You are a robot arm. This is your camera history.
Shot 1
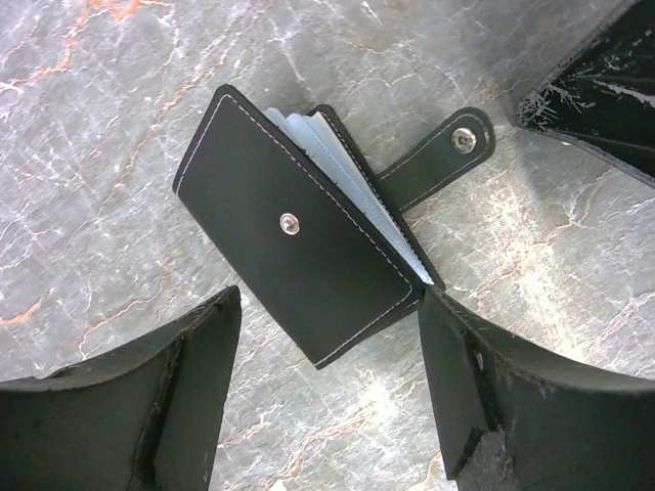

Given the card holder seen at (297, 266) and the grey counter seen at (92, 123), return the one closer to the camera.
The card holder
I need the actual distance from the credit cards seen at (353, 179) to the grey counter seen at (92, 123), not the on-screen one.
About 14.5 cm
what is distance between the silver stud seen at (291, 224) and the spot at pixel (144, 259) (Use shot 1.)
About 10.5 cm
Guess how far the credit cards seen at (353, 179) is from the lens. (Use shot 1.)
About 17.1 cm
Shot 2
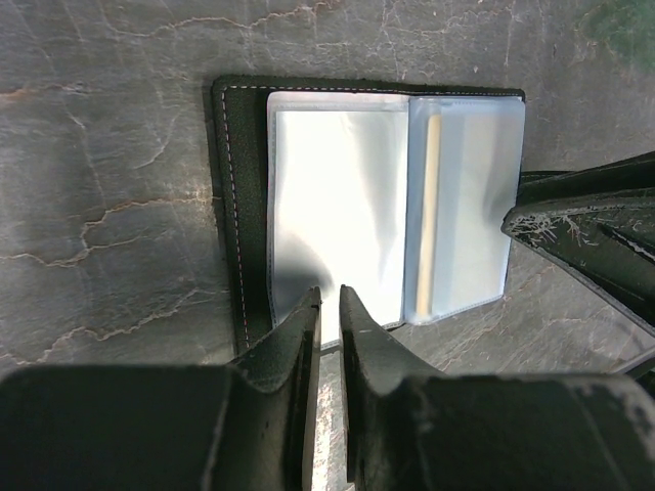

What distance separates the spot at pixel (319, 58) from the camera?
About 13.6 cm
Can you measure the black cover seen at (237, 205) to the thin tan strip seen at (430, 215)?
About 7.9 cm
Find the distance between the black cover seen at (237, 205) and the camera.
About 12.7 cm
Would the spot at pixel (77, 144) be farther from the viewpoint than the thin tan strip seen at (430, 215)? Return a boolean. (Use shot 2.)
False
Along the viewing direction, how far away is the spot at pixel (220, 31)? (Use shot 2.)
About 11.6 cm
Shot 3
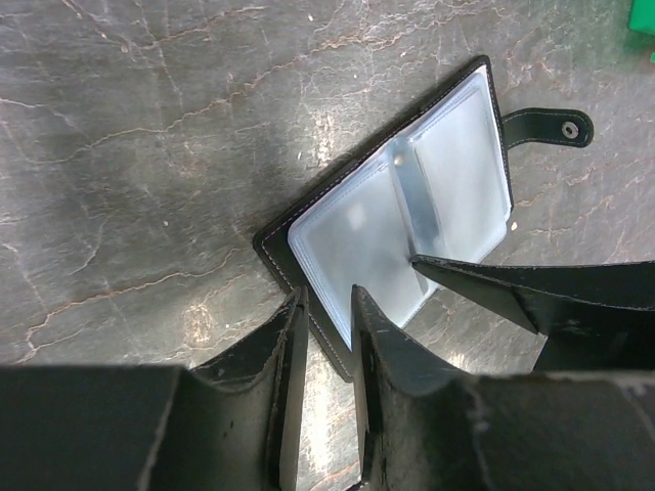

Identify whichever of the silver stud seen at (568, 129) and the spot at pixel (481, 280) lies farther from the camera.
The silver stud seen at (568, 129)
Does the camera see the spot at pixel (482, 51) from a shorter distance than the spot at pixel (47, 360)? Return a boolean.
False
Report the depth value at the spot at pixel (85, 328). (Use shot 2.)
About 11.4 cm
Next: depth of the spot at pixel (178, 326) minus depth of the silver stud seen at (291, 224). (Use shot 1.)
About -4.5 cm
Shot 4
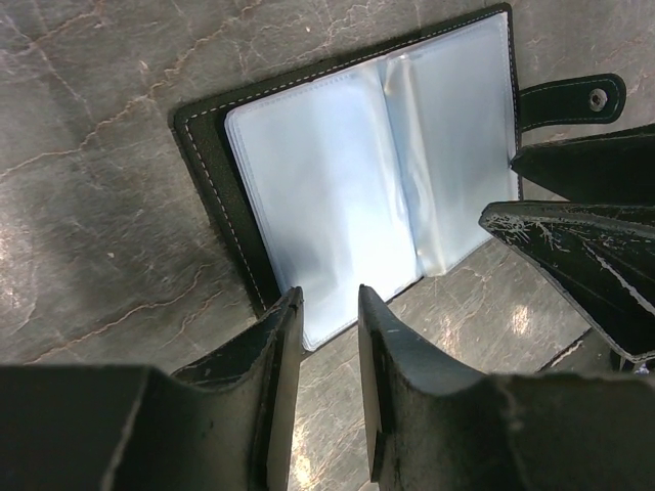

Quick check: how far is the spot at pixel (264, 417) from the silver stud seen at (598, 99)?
About 19.2 cm
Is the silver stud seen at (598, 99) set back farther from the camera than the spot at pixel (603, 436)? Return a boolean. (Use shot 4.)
True
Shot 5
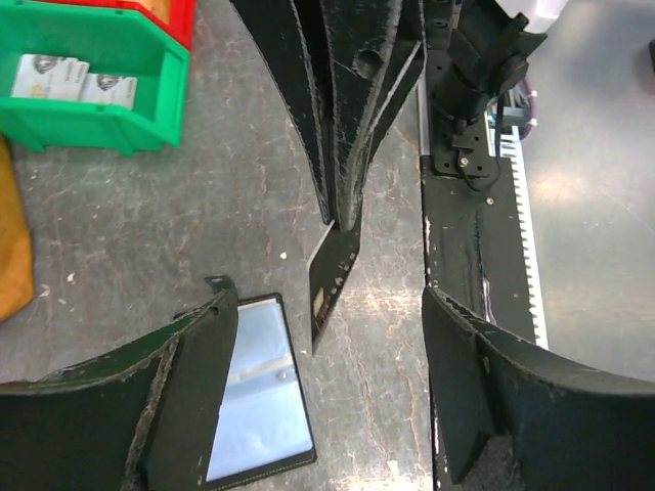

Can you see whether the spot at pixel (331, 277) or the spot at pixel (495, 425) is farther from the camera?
The spot at pixel (331, 277)
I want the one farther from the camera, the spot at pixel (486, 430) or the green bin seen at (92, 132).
The green bin seen at (92, 132)
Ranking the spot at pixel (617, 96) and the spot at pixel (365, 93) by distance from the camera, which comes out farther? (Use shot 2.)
The spot at pixel (617, 96)
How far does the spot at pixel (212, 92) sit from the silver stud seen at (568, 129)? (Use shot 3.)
About 18.6 cm
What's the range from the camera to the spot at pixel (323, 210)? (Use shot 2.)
About 14.3 cm
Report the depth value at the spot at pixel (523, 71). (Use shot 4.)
About 20.1 cm
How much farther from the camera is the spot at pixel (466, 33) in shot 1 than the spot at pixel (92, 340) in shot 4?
5.1 cm
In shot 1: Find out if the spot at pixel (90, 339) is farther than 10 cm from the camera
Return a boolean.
True
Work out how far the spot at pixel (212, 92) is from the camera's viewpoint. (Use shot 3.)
About 13.5 cm
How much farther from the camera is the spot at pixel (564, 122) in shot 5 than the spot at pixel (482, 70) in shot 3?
31.2 cm
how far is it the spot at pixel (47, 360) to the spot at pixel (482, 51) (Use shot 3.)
About 23.5 cm
